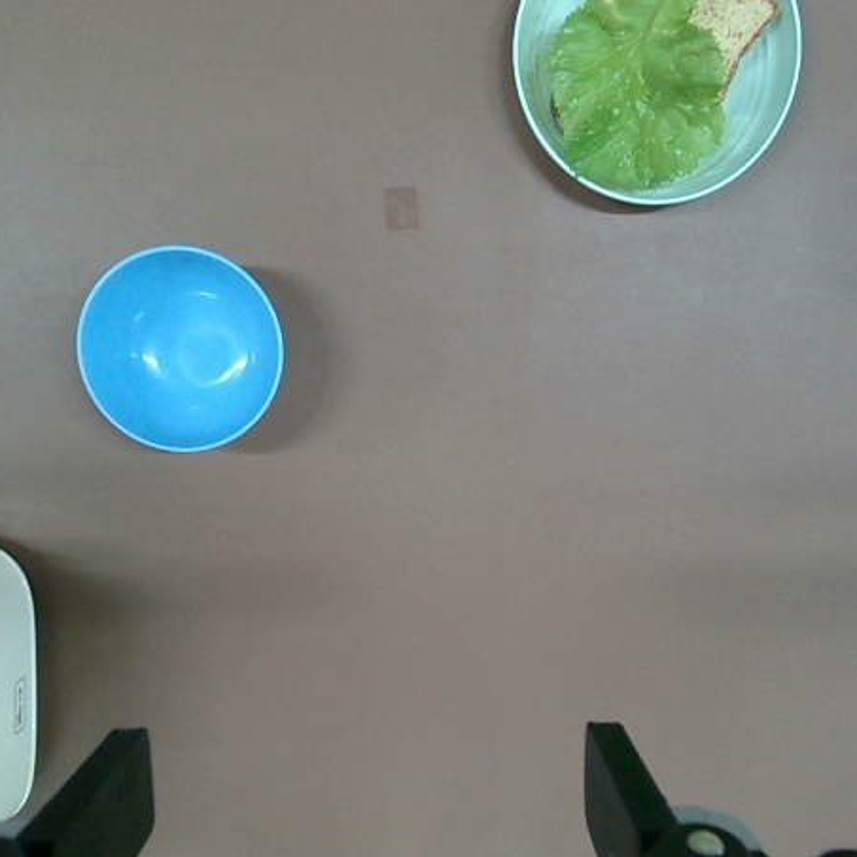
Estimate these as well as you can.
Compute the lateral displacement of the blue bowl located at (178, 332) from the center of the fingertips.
Left 16.2 cm
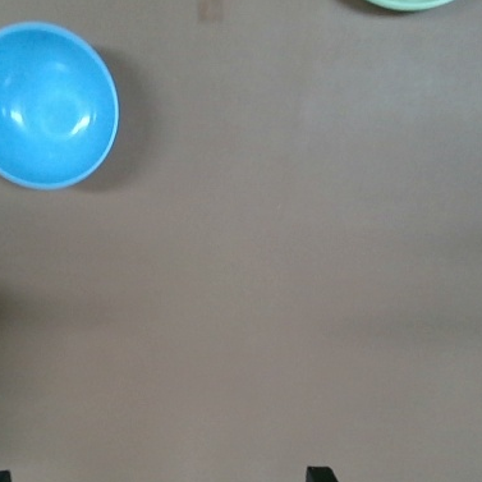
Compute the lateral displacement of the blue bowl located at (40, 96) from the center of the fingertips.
Left 13.5 cm
